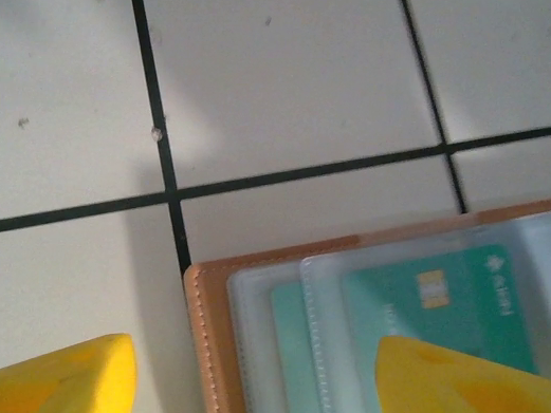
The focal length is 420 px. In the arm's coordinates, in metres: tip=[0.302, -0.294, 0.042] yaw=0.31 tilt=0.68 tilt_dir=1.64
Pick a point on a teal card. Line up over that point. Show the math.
Teal card: at (441, 308)
Going straight down, the gripper lands at: (233, 337)
Offset right in the picture ≈ 0.065 m
Offset up in the picture ≈ 0.009 m
Picture right, in the arm's axes = (cos(yaw), sin(yaw)) = (cos(0.31), sin(0.31)) = (0.952, 0.305)
Picture up, in the arm's axes = (-sin(yaw), cos(yaw)) = (-0.305, 0.952)
Move = offset right · picture right + offset up · picture up = 0.065 · (0.952, 0.305) + 0.009 · (-0.305, 0.952) = (0.059, 0.028) m
Goal = tip + move = (0.302, -0.294) + (0.059, 0.028) = (0.361, -0.266) m
Distance to move = √(0.059² + 0.028²) = 0.065 m
Lined up already (within 0.02 m)? 0.065 ≥ 0.02, so no
